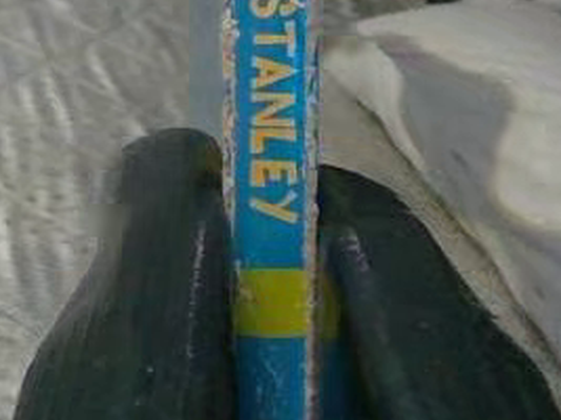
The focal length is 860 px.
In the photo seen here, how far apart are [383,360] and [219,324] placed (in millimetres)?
13

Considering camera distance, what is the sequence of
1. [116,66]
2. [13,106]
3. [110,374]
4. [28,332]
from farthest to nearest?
[116,66] > [13,106] > [28,332] > [110,374]

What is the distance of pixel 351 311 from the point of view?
0.070 meters

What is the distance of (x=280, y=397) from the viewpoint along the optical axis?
0.248 ft

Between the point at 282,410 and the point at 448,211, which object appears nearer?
the point at 282,410

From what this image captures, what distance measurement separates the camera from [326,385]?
75 mm

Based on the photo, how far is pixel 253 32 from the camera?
0.244ft

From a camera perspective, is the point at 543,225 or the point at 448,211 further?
the point at 448,211

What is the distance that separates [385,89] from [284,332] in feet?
2.988

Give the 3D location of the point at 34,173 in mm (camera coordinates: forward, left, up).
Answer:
(709, 209, 31)

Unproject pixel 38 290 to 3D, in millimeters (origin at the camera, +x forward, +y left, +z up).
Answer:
(614, 176, -59)

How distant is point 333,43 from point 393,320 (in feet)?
3.597

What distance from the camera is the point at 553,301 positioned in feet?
2.533

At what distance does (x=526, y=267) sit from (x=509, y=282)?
0.032 meters

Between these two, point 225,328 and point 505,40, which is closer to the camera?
point 225,328

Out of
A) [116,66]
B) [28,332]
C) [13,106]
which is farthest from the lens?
[116,66]

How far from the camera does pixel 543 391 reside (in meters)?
0.071

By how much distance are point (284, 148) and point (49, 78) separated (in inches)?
31.18

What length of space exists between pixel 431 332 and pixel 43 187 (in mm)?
666

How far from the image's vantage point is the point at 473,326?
7.1cm

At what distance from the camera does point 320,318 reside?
0.249 feet

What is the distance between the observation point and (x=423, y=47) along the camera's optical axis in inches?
37.21

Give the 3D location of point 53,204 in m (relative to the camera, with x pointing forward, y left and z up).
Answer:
(0.689, 0.186, 0.004)
